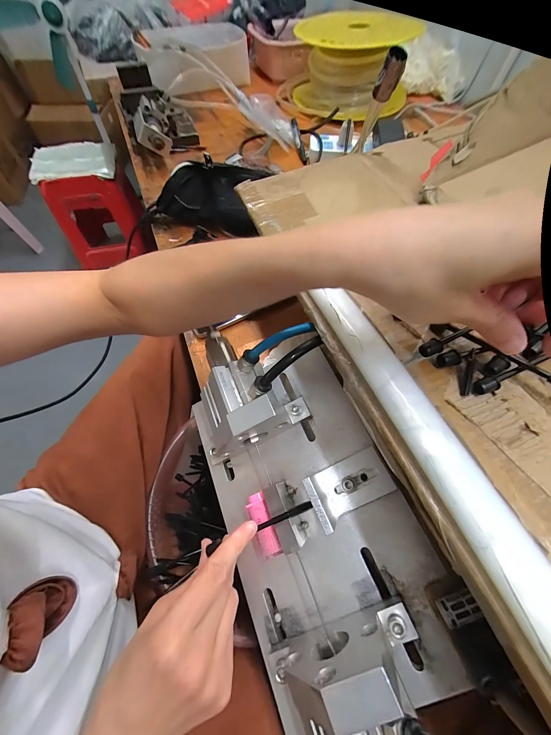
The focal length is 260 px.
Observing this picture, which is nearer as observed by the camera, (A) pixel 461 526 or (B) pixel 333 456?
(A) pixel 461 526

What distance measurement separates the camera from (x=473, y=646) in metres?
0.17

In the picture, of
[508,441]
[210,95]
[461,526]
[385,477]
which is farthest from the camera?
[210,95]

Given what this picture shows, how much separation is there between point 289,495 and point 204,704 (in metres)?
0.13

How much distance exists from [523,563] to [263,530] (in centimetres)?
16.2

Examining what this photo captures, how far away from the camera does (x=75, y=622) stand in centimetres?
24.9

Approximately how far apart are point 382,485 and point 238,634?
33.1 centimetres

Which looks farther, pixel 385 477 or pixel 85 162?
pixel 85 162

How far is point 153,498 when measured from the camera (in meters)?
0.43

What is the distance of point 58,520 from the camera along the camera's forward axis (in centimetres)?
30.8

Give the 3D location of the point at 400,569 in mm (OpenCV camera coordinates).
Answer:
(96, 155, 203)

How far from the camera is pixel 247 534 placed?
20.3cm

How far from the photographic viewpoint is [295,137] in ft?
1.95

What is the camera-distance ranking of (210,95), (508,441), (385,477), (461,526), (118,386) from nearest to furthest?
(461,526) < (508,441) < (385,477) < (118,386) < (210,95)

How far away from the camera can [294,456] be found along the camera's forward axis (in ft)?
0.83

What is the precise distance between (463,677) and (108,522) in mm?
398

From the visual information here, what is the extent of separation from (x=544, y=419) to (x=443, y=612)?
0.14 m

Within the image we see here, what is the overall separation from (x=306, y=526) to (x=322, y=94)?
0.91 metres

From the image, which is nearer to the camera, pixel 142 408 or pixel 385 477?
pixel 385 477

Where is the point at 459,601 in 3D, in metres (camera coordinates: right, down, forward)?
(0.120, 0.153, 0.172)

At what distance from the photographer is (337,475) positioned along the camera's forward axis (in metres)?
0.23

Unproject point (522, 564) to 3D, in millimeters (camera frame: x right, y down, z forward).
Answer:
(112, 89, 120)

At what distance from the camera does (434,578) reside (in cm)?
19.4
